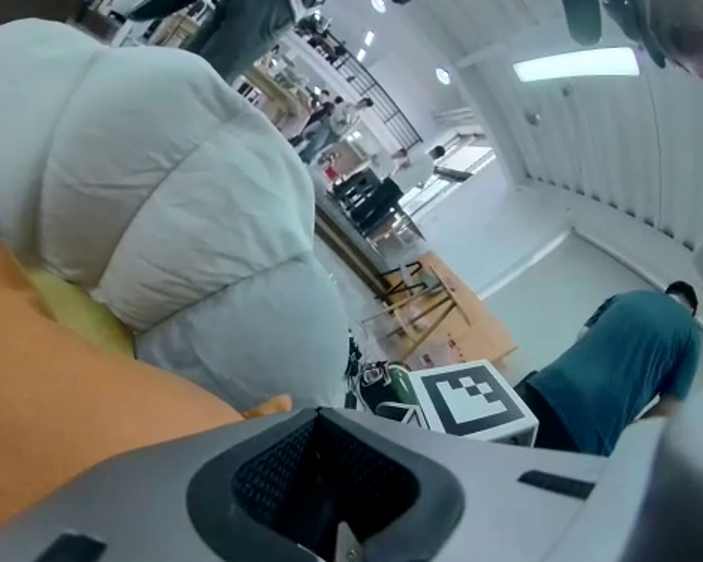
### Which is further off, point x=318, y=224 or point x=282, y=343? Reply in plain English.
Of the pair point x=318, y=224 and point x=282, y=343, the one farther out is point x=318, y=224.

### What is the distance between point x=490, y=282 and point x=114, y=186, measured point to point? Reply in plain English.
The distance from point x=490, y=282 to point x=114, y=186 is 119.4in.

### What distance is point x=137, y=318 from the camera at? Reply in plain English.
The estimated depth of point x=137, y=318 from the camera is 9.6in.

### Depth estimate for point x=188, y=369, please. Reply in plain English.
The range from the camera to point x=188, y=369 is 9.1in.

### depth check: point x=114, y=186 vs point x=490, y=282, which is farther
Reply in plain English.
In this photo, of point x=114, y=186 and point x=490, y=282, the more distant one is point x=490, y=282.

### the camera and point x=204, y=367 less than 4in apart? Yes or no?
no

